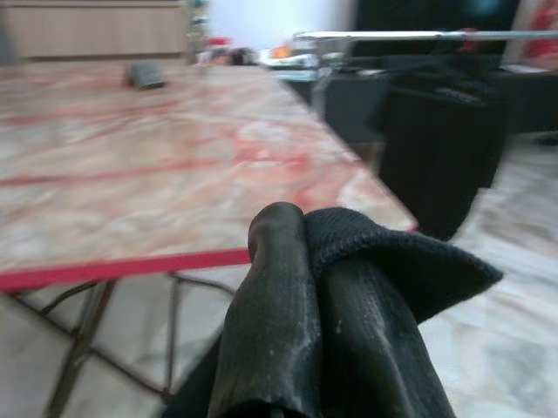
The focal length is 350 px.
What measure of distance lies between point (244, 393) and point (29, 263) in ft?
0.744

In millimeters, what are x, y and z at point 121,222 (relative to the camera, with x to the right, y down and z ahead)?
(-125, 8, 268)

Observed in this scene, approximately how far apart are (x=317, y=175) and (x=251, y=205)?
9.0 cm

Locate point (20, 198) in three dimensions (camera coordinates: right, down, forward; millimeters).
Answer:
(-222, -12, 290)

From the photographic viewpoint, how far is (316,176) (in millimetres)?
354

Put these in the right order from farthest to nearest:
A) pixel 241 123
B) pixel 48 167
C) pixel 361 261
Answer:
pixel 241 123
pixel 48 167
pixel 361 261

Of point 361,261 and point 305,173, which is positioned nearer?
point 361,261

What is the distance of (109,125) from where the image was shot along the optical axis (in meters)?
0.454

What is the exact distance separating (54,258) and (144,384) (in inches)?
24.54

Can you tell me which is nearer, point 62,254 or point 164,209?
point 62,254

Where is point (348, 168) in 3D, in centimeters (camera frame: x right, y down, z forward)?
(7.0, -4.6, 37.6)

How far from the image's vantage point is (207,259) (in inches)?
9.71

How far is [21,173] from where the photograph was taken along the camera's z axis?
0.328 m

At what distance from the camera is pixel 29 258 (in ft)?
0.751

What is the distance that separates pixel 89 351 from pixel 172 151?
491mm

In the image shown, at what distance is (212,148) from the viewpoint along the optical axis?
402mm

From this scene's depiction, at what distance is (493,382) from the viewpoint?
953 mm

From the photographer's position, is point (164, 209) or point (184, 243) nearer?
point (184, 243)

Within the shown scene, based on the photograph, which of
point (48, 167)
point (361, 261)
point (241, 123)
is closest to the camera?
point (361, 261)

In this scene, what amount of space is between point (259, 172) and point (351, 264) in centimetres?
29.6

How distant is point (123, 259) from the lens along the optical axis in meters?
0.233

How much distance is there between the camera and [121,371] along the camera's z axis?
27.72 inches

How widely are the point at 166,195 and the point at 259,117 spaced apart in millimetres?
245
